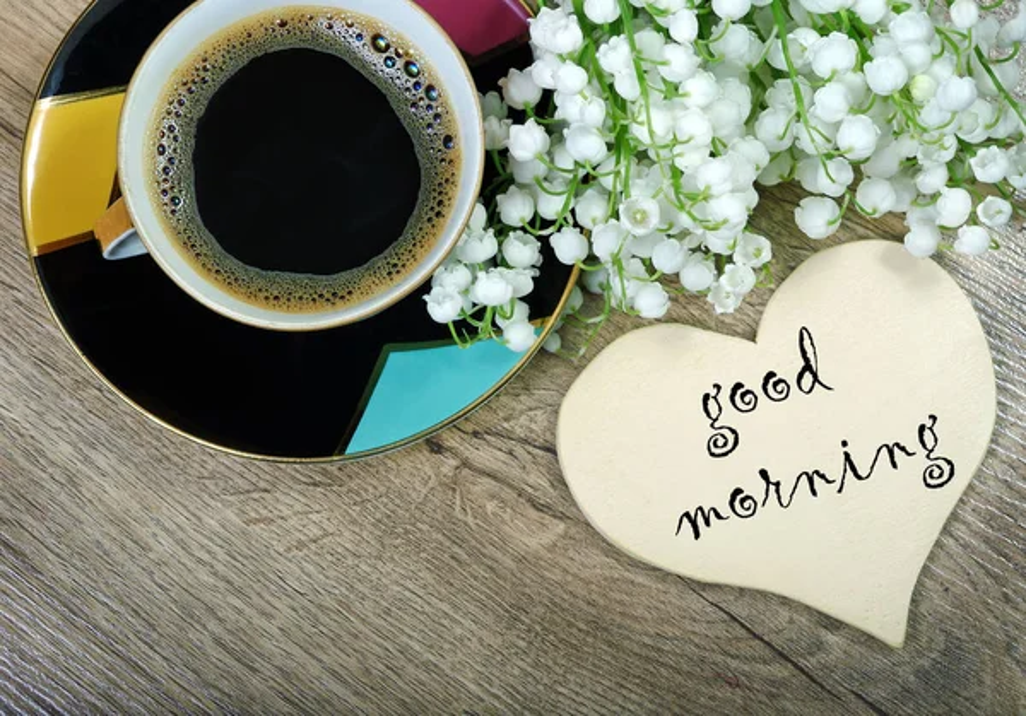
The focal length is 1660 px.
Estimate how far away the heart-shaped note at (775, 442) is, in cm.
40.3
